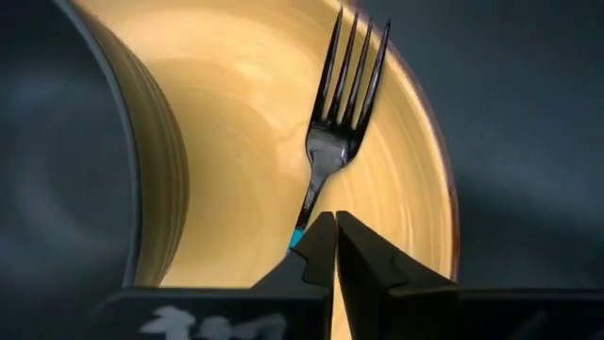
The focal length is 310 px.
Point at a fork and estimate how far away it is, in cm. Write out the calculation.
Position in the image: (334, 136)
Opposite edges: (308, 126), (362, 139)
Span in pixels = √((362 − 308)² + (139 − 126)²) = 56 px
Actual span ≈ 2.5 cm
Distance = focal length × actual span / span in pixels = 310 × 2.5 / 56 = 13.8 cm
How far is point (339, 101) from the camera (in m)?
0.136
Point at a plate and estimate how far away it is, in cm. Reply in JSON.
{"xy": [231, 52], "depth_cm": 14.3}
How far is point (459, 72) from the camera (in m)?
0.137
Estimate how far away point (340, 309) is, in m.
0.140
